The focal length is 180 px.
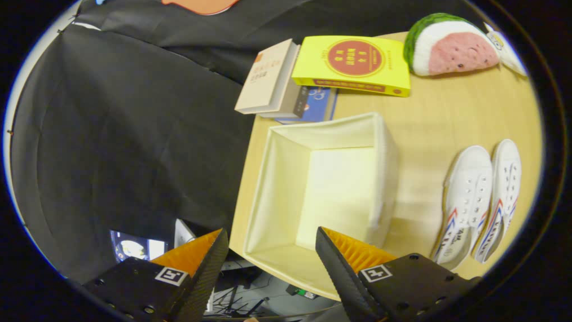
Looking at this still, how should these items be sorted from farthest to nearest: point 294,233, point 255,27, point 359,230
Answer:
point 255,27, point 294,233, point 359,230

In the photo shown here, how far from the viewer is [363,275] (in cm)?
6.8

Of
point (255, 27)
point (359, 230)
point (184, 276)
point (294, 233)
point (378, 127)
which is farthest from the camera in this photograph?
point (255, 27)

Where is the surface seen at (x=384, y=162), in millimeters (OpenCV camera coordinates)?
(112, 3, 186)

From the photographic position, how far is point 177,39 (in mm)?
499

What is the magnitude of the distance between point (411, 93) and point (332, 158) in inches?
10.23

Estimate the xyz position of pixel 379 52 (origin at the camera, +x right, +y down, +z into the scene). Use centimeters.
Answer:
(22.7, -28.4, 30.6)

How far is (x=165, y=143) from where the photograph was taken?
0.688 metres

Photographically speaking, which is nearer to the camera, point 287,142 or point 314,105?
point 287,142

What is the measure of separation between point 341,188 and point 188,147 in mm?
711

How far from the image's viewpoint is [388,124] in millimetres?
339

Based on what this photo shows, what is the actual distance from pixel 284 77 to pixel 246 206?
18.22 inches

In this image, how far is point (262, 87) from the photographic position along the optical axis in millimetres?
444

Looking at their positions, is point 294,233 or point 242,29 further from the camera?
point 242,29

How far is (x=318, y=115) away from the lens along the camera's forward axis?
41.6 cm

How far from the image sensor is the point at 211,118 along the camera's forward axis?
0.807m

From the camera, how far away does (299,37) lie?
1.600ft

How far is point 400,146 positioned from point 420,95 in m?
0.148

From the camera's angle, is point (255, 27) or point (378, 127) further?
point (255, 27)

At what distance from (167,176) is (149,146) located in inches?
7.23

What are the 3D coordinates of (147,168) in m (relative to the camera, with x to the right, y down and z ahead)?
(-0.624, 0.048, 0.648)

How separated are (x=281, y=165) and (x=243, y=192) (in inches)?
12.52

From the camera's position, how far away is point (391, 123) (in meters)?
0.334
